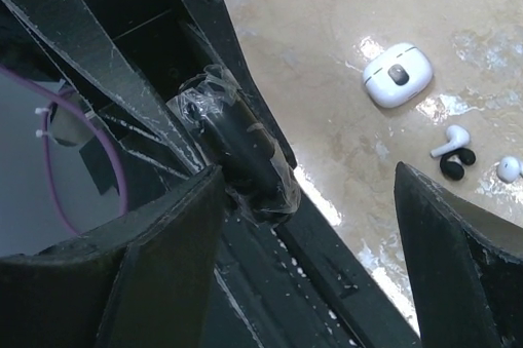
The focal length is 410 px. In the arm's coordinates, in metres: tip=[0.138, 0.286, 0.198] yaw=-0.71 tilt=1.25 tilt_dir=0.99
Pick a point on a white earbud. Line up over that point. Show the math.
White earbud: pixel (510, 166)
Spot straight below the gripper: (394, 223)
Offset right in the image: about 0.086 m
Offset up in the image: about 0.036 m
Image right, in the arm's axes = (cos(yaw), sin(yaw)) = (cos(-0.71), sin(-0.71)) = (0.758, -0.652)
Image up, in the arm's axes = (-sin(yaw), cos(yaw)) = (0.652, 0.758)
Move = offset right * image right + offset up * image up = 0.086 * (0.758, -0.652) + 0.036 * (0.652, 0.758) = (0.089, -0.029) m
New position = tip + move = (0.138, 0.286) + (0.089, -0.029) = (0.227, 0.257) m
Length of the move = sqrt(0.089^2 + (-0.029)^2) = 0.094 m
Already lined up (within 0.02 m)? 0.094 >= 0.02, so no
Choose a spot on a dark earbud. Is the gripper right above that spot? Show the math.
Dark earbud: pixel (451, 169)
Spot straight below the gripper: (394, 223)
Offset right in the image: about 0.046 m
Offset up in the image: about 0.038 m
Image right, in the arm's axes = (cos(yaw), sin(yaw)) = (cos(-0.71), sin(-0.71)) = (0.758, -0.652)
Image up, in the arm's axes = (-sin(yaw), cos(yaw)) = (0.652, 0.758)
Move = offset right * image right + offset up * image up = 0.046 * (0.758, -0.652) + 0.038 * (0.652, 0.758) = (0.060, -0.001) m
New position = tip + move = (0.138, 0.286) + (0.060, -0.001) = (0.198, 0.285) m
Length of the move = sqrt(0.060^2 + (-0.001)^2) = 0.060 m
Lined up (within 0.02 m)? 0.060 >= 0.02, so no
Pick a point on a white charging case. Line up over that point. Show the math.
White charging case: pixel (401, 72)
Spot straight below the gripper: (394, 223)
Offset right in the image: about 0.017 m
Offset up in the image: about 0.115 m
Image right, in the arm's axes = (cos(yaw), sin(yaw)) = (cos(-0.71), sin(-0.71)) = (0.758, -0.652)
Image up, in the arm's axes = (-sin(yaw), cos(yaw)) = (0.652, 0.758)
Move = offset right * image right + offset up * image up = 0.017 * (0.758, -0.652) + 0.115 * (0.652, 0.758) = (0.088, 0.076) m
New position = tip + move = (0.138, 0.286) + (0.088, 0.076) = (0.226, 0.362) m
Length of the move = sqrt(0.088^2 + 0.076^2) = 0.116 m
Already lined up (within 0.02 m)? 0.116 >= 0.02, so no
